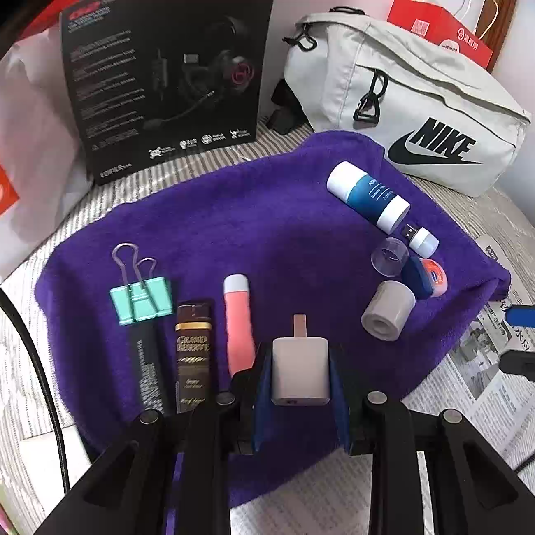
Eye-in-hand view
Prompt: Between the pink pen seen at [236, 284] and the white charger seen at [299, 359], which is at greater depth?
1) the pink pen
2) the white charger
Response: 1

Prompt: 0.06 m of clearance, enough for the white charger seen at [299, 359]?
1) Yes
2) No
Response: 1

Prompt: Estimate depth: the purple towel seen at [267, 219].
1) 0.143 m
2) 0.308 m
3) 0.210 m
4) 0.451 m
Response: 3

